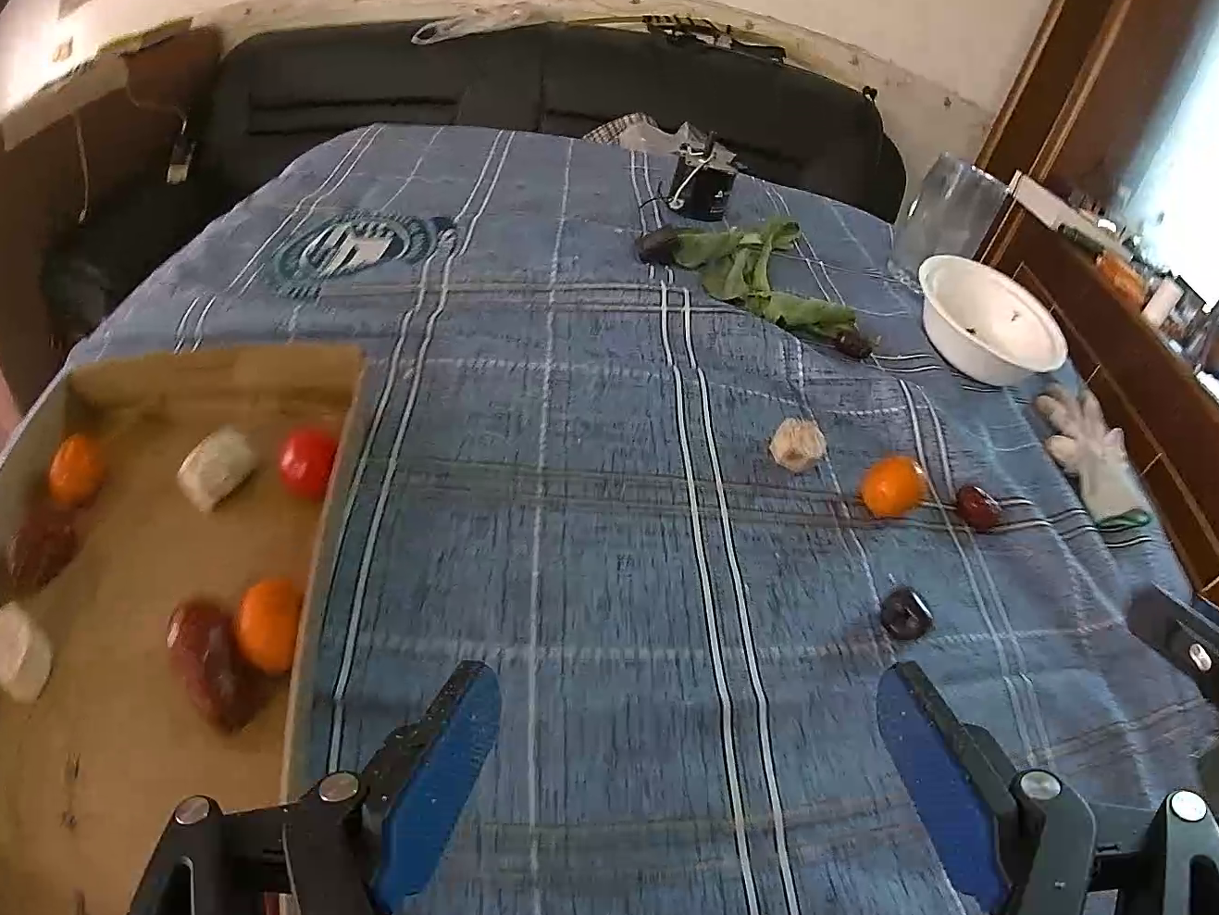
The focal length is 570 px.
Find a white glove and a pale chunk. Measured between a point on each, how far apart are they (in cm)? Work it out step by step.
White glove: pixel (1091, 445), depth ≈ 38.0 cm
Pale chunk: pixel (795, 444), depth ≈ 28.8 cm
Gap in the image plane ≈ 27.5 cm
Depth gap = 38.0 - 28.8 = 9.2 cm
Distance = √(gap in the image plane² + depth gap²) = √(27.5² + 9.2²) = 29.0 cm
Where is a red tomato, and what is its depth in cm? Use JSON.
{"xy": [306, 462], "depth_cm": 18.9}
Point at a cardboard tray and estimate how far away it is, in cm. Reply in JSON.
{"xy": [230, 367], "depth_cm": 20.1}
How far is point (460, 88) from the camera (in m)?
0.932
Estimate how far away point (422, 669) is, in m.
0.182
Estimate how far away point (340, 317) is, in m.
0.279
